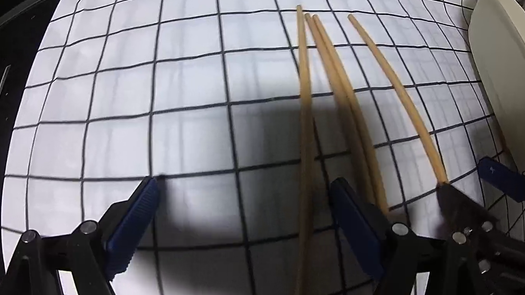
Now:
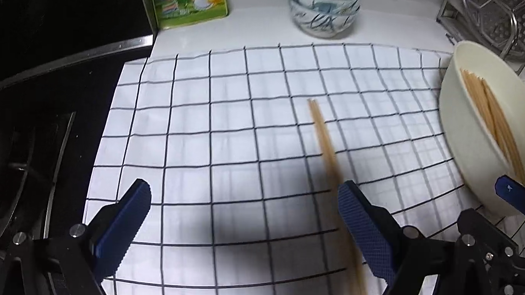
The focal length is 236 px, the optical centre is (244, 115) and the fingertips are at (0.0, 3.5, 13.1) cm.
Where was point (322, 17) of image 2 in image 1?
out of view
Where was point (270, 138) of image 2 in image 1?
[249, 67]
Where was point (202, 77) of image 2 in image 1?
out of view
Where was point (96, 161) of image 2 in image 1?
[15, 122]
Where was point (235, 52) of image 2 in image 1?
out of view
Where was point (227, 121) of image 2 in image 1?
[181, 44]
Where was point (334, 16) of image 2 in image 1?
out of view
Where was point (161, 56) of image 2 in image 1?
out of view
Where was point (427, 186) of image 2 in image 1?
[471, 149]
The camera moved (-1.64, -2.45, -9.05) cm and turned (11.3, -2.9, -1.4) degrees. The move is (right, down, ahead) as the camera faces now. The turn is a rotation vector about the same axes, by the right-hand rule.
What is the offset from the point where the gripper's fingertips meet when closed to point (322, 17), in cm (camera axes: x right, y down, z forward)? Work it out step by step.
In image 1: out of view, so can't triangulate
Depth by eye ≈ 29.4 cm
Right of the camera ≈ 10.8 cm
Down from the camera ≈ -13.7 cm
Offset = (right, down, depth) - fingertips = (10.8, -13.7, 29.4) - (0.0, 3.5, 13.1) = (10.8, -17.2, 16.3) cm
Between the fingers? no
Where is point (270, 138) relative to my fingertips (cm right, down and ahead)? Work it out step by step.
In image 1: (249, 67)
Lens distortion: small
With the camera's turn undone = (249, 67) rotated by (-11.3, 2.9, 1.4) degrees = (261, 114)
Disparity in y = 114 - 138 = -24 px
Pixels from centre = 114 - 115 = -1 px
Depth = (focal length × move down - pixels from centre × move ahead) / disparity = (236 × (-2.45) - (-1) × (-9.05)) / (-24) = (-578.2 - 9.05) / (-24) = -587.25 / (-24) = 24.5 cm
Right of the camera = (x - centre x) × depth / focal length = (270 - 244) × 24.5 / 236 = 2.7 cm
Down from the camera = (y - centre y) × depth / focal length = (138 - 115) × 24.5 / 236 = 2.4 cm
Offset = (right, down, depth) - fingertips = (2.7, 2.4, 24.5) - (0.0, 3.5, 13.1) = (2.7, -1.1, 11.4) cm
Between the fingers? no
